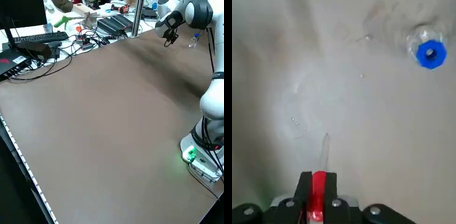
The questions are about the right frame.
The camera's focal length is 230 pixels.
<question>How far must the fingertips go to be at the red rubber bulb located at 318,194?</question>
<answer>1.7 centimetres.</answer>
